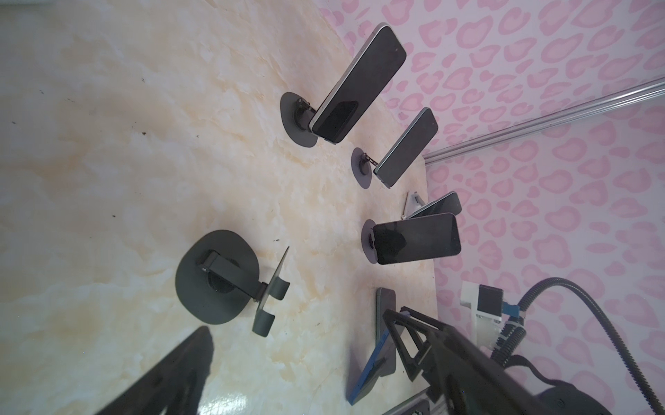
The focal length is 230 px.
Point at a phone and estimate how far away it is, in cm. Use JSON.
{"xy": [375, 65], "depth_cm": 29.3}
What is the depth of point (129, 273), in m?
0.184
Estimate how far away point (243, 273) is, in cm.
23.2
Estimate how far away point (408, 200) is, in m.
0.694
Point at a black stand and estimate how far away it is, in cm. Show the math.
Position in the image: (296, 110)
Edge pixels: (296, 94), (300, 145)
Apparent span = sqrt((300 - 296)^2 + (145 - 94)^2) = 51 px
True span: about 8.2 cm
Depth = focal length * true span / apparent span = 230 * 8.2 / 51 = 37.0 cm
